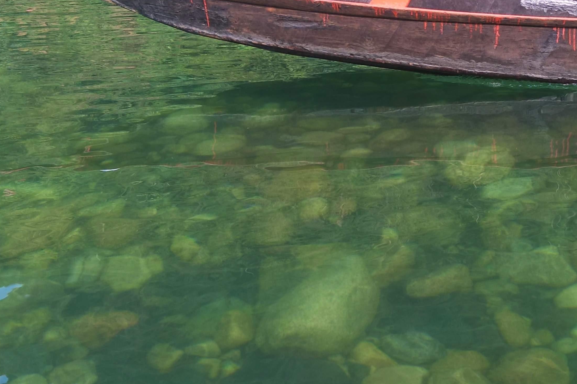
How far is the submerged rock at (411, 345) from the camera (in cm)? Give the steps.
Opposite edges: (380, 347), (443, 348)
Actual span ≈ 24.4 cm
Apparent span = √((443 − 380)² + (348 − 347)²) = 63 px
Focal length ≈ 730 px
Depth = focal length × actual span / apparent span = 730 × 24.4 / 63 = 282.7 cm
